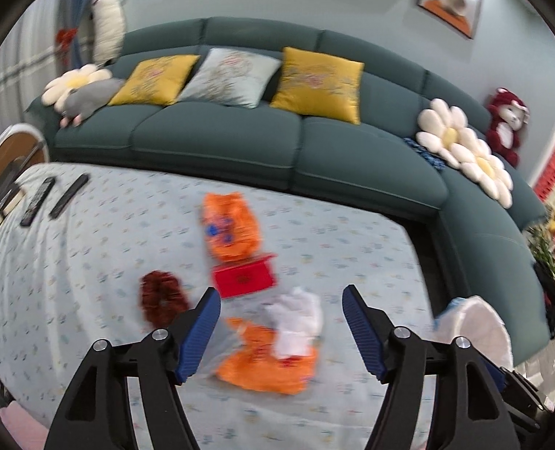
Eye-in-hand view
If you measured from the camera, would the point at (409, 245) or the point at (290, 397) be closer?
the point at (290, 397)
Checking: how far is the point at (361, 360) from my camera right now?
25.1 cm
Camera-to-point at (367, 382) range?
22.7 cm
